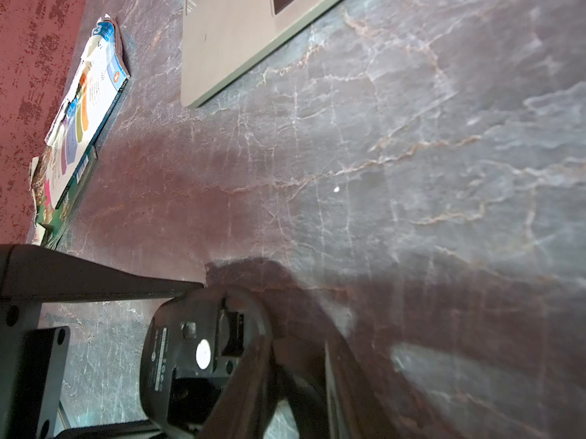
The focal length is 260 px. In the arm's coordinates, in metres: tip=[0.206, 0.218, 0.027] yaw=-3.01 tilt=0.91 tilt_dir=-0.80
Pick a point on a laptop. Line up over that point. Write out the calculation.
Laptop: at (245, 11)
Where the gripper would land: (324, 338)
Error right in the picture ≈ -0.047 m
Error up in the picture ≈ 0.177 m
Picture right, in the arm's axes = (cos(yaw), sin(yaw)) = (cos(-3.01), sin(-3.01)) = (-0.991, -0.131)
Picture up, in the arm's axes = (-sin(yaw), cos(yaw)) = (0.131, -0.991)
Move = error right × picture right + error up × picture up = -0.047 × (-0.991, -0.131) + 0.177 × (0.131, -0.991) = (0.070, -0.169) m
New position = tip + move = (0.206, 0.218) + (0.070, -0.169) = (0.276, 0.049) m
Distance to move = √(0.070² + (-0.169)²) = 0.183 m
Lined up before the move (within 0.02 m)? 0.183 ≥ 0.02, so no
